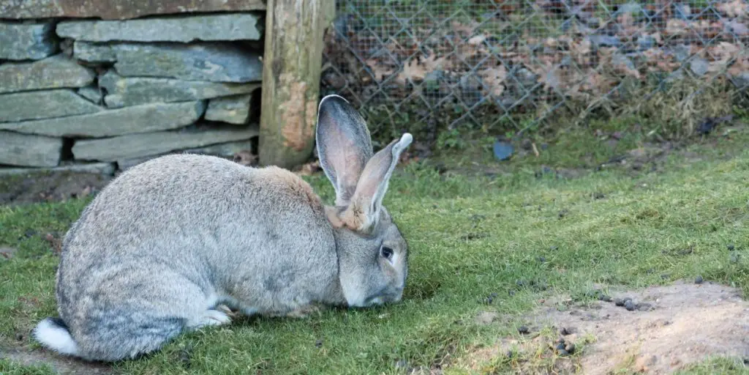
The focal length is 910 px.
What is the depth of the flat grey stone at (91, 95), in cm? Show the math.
Edges: (78, 89), (102, 102)
Physical size ≈ 25.3 cm
Size in the image = sqrt((102 - 78)^2 + (102 - 89)^2) = 27 px
Distance from the camera = focal length * physical size / size in the image = 910 * 25.3 / 27 = 852.7 cm
